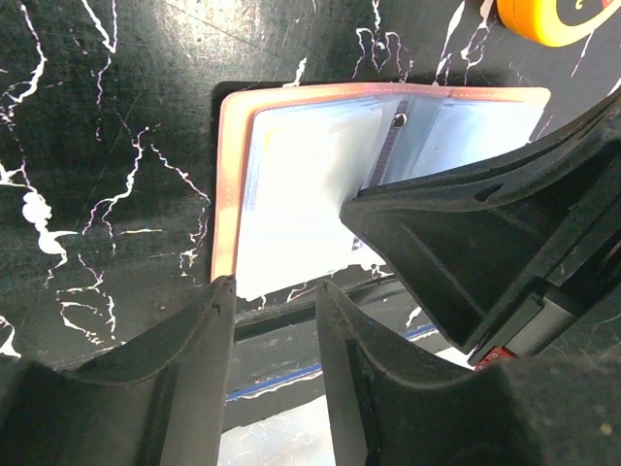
### Is the surface at (283, 376) or the surface at (311, 20) the nearer one?
the surface at (311, 20)

### The surface at (212, 427) is how far from the camera? Answer in centimeters.
roughly 10 centimetres

### Which is closer to where the photo was taken from, the surface at (50, 447) or the surface at (534, 99)?
the surface at (50, 447)

### Find the depth of the surface at (66, 290). Answer in centimeters.
roughly 16 centimetres

### Looking at this photo, what's the depth of the surface at (147, 29)? Answer in centimeters.
roughly 12 centimetres

### What distance is there between the surface at (147, 29) and the surface at (534, 99)? Answer in centimeters.
roughly 19 centimetres

